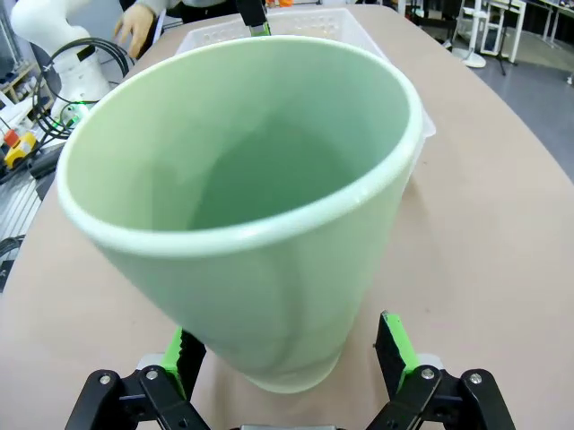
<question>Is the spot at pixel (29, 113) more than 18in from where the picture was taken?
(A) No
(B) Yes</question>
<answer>(B) Yes</answer>
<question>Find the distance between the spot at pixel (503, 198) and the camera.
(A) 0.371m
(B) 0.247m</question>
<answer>(B) 0.247m</answer>
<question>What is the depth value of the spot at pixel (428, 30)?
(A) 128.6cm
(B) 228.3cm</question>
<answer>(B) 228.3cm</answer>
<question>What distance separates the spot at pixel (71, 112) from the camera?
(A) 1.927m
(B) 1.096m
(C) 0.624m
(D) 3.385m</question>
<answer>(C) 0.624m</answer>
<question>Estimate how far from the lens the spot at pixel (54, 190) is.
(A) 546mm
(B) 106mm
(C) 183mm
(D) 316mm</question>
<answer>(D) 316mm</answer>
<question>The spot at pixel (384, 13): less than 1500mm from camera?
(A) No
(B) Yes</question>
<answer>(B) Yes</answer>
